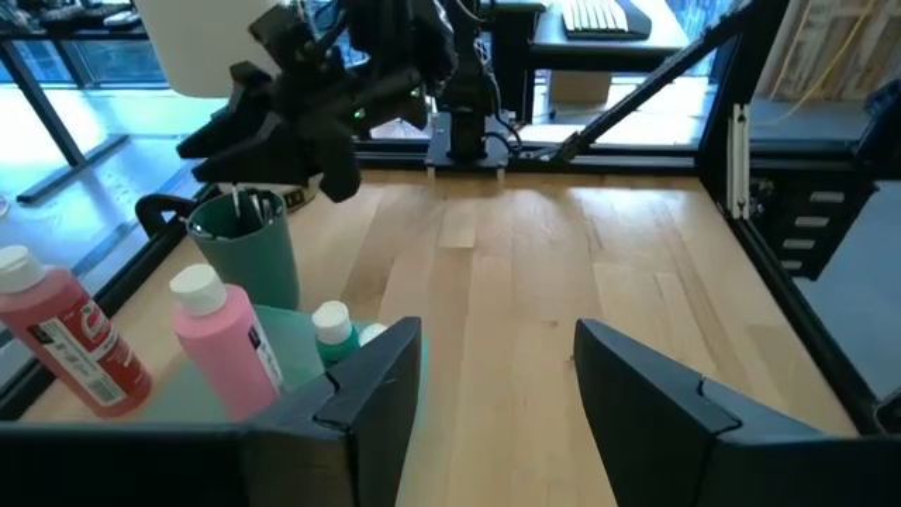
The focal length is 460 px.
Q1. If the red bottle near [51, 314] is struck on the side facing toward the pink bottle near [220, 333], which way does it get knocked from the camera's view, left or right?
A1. left

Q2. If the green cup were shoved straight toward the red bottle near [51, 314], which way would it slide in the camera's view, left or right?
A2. left

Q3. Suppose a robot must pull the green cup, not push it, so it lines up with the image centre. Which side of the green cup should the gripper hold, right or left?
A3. right

